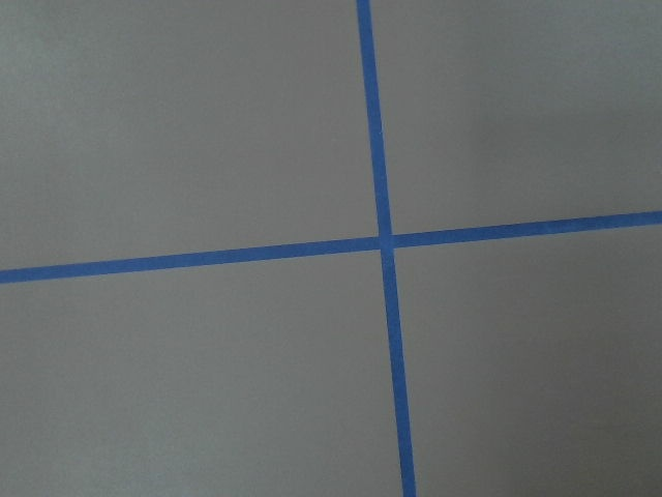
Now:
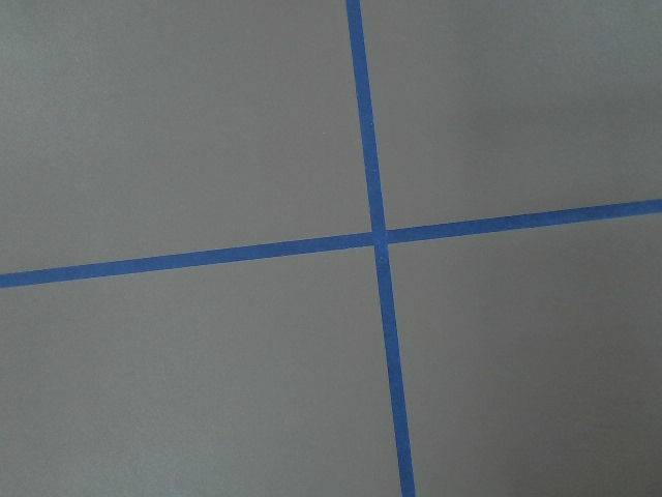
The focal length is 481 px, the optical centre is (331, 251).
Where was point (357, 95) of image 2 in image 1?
[367, 105]
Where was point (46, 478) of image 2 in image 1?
[55, 471]
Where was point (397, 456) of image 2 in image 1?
[399, 453]
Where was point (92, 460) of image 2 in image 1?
[101, 453]
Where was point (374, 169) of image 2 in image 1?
[382, 176]
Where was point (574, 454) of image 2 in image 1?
[569, 454]
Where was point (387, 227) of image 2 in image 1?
[393, 232]
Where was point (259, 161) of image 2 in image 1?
[271, 165]
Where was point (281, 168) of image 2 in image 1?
[293, 173]
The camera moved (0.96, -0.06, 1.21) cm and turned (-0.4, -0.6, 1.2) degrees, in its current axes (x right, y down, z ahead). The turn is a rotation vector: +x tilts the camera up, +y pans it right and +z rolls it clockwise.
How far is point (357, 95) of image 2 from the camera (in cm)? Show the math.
Match in image 1: (367, 105)
Lens distortion: small
With the camera's turn undone = (367, 105) rotated by (0.4, 0.6, -1.2) degrees = (369, 100)
Shift in x = 369 - 357 = 12 px
Pixels from centre = 369 - 331 = 38 px
Depth = (focal length * move right - pixels from centre * move ahead) / shift = (481 * 0.96 - 38 * 1.21) / 12 = (461.76 - 45.98) / 12 = 415.78 / 12 = 34.6 cm
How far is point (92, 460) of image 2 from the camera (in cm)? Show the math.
Match in image 1: (101, 453)
Lens distortion: small
With the camera's turn undone = (101, 453) rotated by (0.4, 0.6, -1.2) degrees = (112, 453)
Shift in x = 112 - 92 = 20 px
Pixels from centre = 112 - 331 = -219 px
Depth = (focal length * move right - pixels from centre * move ahead) / shift = (481 * 0.96 - (-219) * 1.21) / 20 = (461.76 - (-264.99)) / 20 = 726.75 / 20 = 36.3 cm
